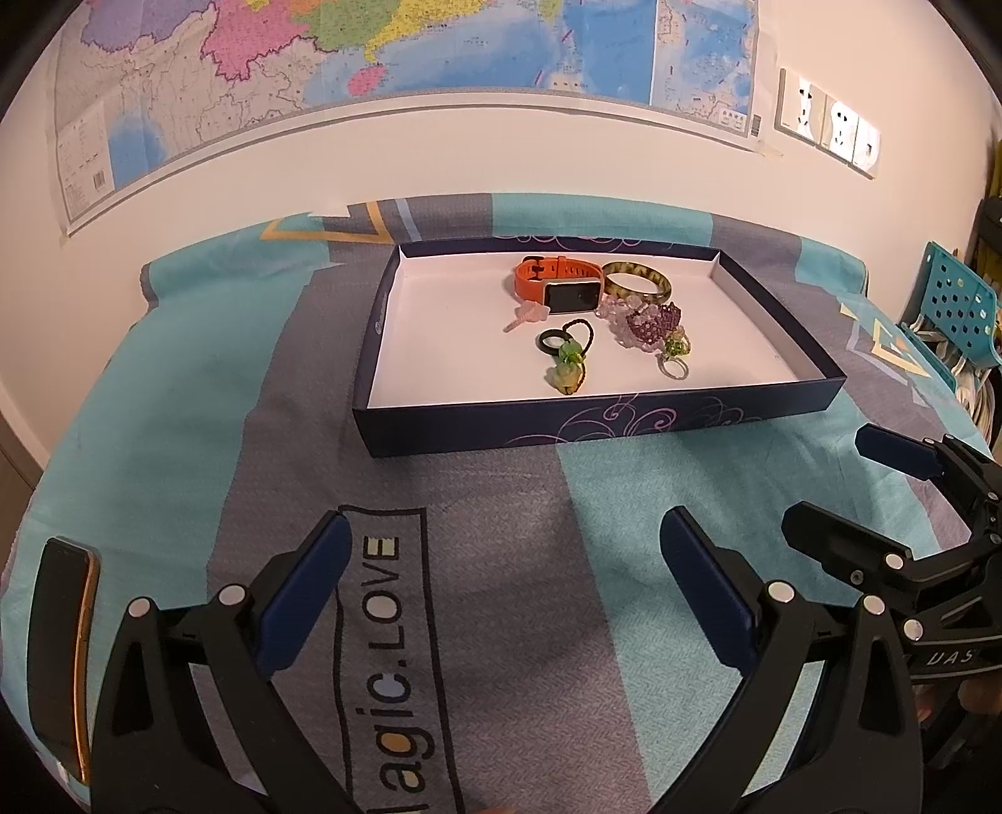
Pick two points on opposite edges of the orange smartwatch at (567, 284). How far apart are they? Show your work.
Actual size ≈ 6.1 cm
Opposite edges: (515, 284), (602, 284)
Apparent size = 602 - 515 = 87 px
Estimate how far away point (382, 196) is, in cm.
33.3
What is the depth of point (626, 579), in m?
0.14
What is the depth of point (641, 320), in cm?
23.8
